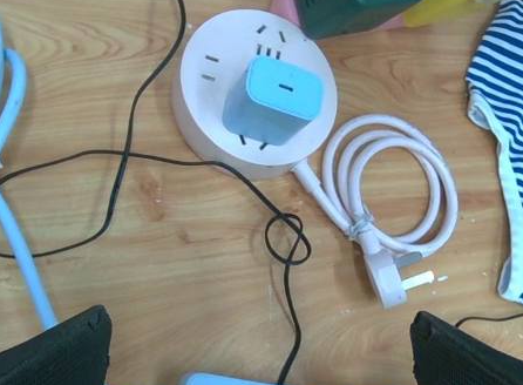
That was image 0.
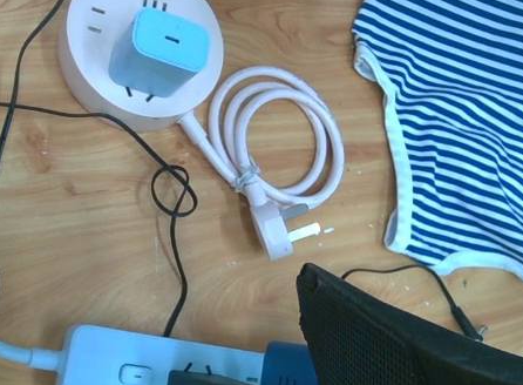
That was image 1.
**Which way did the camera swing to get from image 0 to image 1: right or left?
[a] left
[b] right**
[b] right

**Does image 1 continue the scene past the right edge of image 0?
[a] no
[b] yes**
[b] yes

